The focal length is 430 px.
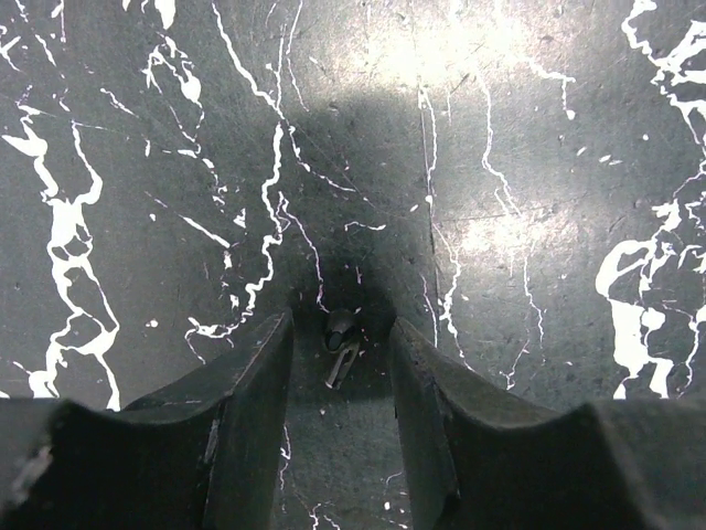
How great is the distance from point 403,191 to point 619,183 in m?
0.067

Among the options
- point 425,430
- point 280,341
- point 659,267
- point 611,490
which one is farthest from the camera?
point 659,267

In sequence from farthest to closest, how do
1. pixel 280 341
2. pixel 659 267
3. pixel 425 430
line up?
pixel 659 267, pixel 280 341, pixel 425 430

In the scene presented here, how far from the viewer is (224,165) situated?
0.136 metres

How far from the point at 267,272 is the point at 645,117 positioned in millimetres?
126

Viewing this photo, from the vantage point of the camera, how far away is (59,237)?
0.147 m

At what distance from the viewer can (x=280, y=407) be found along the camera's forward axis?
117mm

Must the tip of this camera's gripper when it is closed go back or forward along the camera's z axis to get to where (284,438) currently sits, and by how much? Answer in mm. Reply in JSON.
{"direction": "forward", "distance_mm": 20}

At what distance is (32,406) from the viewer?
3.3 cm

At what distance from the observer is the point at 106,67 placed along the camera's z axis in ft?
0.422

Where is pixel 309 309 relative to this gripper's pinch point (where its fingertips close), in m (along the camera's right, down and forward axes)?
(-0.011, -0.004, 0.002)

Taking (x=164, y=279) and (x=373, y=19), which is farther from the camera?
(x=164, y=279)

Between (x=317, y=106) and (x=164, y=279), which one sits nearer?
(x=317, y=106)

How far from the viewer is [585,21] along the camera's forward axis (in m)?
0.119

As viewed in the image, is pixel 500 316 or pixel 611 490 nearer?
pixel 611 490

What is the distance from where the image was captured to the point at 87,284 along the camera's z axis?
0.498ft

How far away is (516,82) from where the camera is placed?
125mm

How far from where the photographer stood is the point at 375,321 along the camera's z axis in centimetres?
15.2

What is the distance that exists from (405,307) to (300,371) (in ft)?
0.149

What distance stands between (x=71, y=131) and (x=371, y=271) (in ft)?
0.346

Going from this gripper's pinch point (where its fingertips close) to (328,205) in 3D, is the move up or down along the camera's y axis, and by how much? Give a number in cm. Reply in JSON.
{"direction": "up", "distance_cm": 3.9}

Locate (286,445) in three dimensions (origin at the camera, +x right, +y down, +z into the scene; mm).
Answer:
(-23, 70, 170)

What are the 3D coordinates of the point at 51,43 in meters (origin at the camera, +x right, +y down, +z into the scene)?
(-0.087, -0.067, 0.127)

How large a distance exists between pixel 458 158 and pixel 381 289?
0.161ft

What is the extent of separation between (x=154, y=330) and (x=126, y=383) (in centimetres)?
2.7

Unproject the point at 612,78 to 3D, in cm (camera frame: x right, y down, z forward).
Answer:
(7.7, -5.5, 12.4)

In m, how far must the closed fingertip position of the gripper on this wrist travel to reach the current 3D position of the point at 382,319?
0.015
